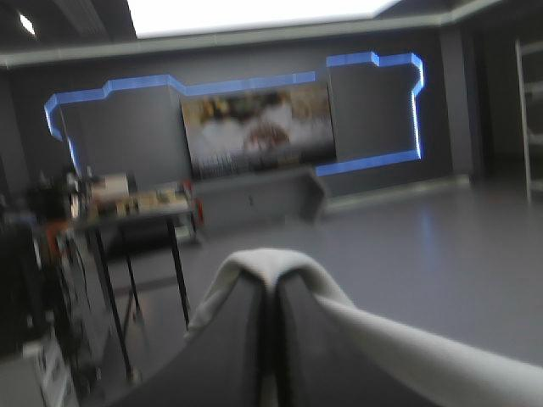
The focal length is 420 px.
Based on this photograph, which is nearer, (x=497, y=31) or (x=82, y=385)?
(x=82, y=385)

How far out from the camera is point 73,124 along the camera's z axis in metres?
4.131

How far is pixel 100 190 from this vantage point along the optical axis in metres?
2.975

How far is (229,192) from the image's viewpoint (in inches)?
166.57

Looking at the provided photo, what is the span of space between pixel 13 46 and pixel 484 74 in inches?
198.87

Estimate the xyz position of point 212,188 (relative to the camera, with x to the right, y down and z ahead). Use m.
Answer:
(-0.555, 0.060, 4.181)

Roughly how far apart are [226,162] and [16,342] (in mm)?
2692

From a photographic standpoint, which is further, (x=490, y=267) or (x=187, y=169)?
(x=187, y=169)

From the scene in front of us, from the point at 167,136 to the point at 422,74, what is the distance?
9.635 ft

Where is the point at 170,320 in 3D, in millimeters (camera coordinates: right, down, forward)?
(-607, 859, 2616)

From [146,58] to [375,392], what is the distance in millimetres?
4505

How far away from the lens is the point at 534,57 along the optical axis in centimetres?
424.8

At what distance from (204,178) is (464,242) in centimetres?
237.9

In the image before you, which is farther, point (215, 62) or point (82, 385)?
point (215, 62)

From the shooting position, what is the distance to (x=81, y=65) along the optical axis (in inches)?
165.33

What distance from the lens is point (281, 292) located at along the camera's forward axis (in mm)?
97

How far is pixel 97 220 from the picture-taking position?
7.261 ft

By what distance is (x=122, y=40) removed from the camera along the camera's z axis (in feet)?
13.943

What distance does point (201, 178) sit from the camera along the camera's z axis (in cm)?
415.8

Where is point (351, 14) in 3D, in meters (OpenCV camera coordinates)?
(0.814, -1.640, 4.118)

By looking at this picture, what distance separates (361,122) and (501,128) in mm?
1716
